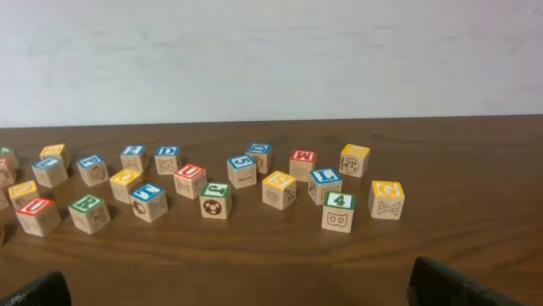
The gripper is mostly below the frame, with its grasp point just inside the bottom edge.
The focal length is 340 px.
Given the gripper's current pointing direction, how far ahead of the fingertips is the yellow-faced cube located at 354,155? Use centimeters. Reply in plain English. It's 33.1 centimetres.
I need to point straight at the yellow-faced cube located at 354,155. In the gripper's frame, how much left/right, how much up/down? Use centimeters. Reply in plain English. Shift 15.7 centimetres right and 8.8 centimetres down.
